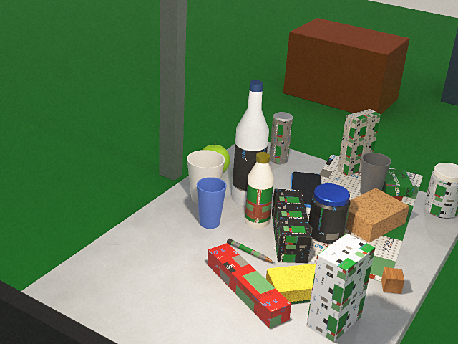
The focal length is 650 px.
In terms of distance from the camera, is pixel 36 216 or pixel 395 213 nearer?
pixel 395 213

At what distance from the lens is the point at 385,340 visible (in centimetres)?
119.4

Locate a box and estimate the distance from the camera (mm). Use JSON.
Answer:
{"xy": [358, 140], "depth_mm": 1676}

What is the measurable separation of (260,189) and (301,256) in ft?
0.573

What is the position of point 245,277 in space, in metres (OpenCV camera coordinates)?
(0.033, 0.204, 1.263)

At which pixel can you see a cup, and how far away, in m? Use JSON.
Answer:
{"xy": [210, 201], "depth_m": 1.428}

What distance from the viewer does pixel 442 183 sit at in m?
1.523

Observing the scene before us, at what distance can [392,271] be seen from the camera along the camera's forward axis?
1.311m

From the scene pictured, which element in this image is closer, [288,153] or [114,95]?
[288,153]

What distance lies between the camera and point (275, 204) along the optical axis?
147.6cm

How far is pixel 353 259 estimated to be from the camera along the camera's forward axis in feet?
3.700

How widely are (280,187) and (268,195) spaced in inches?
8.15

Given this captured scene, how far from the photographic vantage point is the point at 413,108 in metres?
3.858

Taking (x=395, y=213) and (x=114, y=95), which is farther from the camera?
(x=114, y=95)

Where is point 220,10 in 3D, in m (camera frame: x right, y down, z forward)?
(-0.075, -1.346, 5.442)

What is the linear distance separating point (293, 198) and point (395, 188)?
31.4 cm

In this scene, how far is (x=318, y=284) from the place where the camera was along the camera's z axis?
3.790 feet

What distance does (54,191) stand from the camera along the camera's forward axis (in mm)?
2829

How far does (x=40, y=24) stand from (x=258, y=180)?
3.889 m
